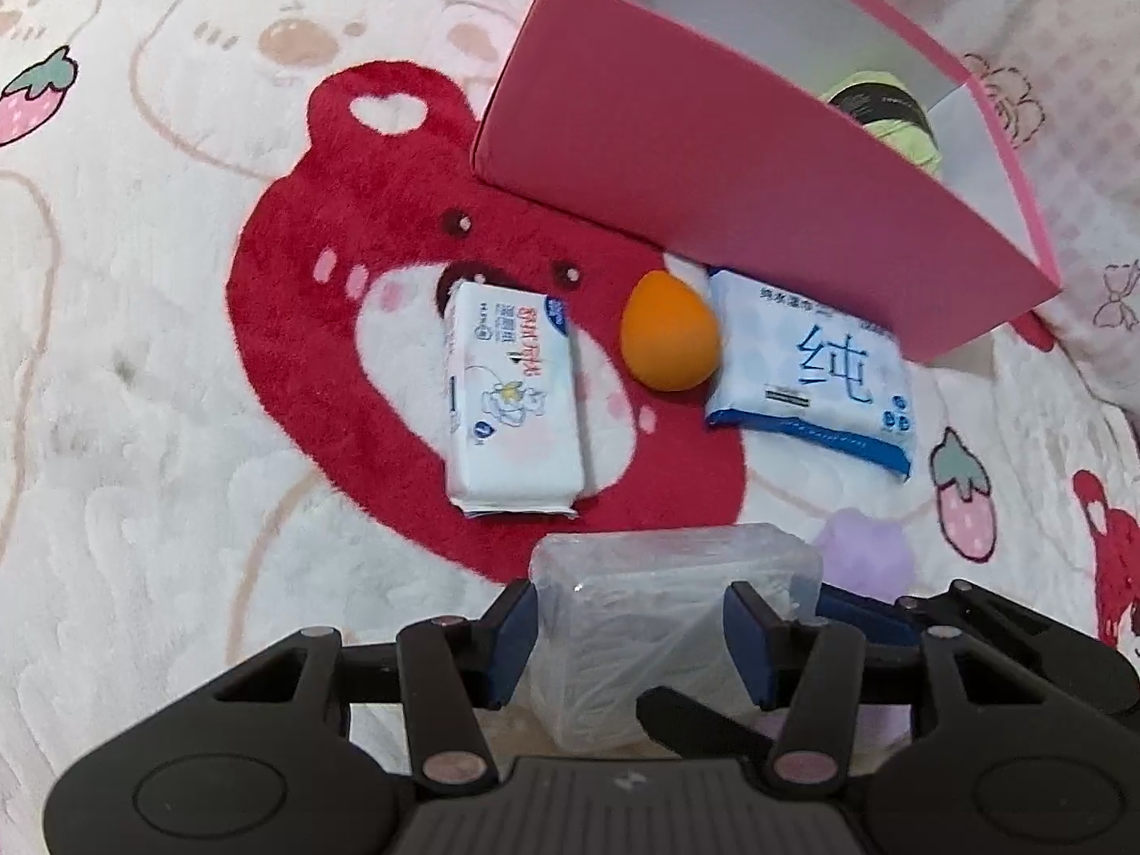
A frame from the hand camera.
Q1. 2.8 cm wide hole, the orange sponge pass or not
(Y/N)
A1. N.

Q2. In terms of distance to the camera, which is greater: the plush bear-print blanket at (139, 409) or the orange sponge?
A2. The orange sponge.

